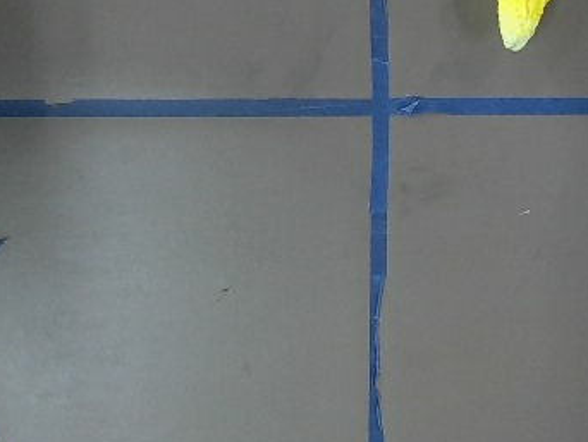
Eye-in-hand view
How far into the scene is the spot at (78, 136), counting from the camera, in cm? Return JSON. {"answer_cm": 47.9}
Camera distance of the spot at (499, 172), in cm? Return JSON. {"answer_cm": 47.1}
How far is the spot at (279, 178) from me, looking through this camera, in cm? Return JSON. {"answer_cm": 47.9}
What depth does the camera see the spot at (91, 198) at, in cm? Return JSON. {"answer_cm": 48.7}
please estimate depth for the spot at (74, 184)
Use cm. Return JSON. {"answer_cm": 48.6}
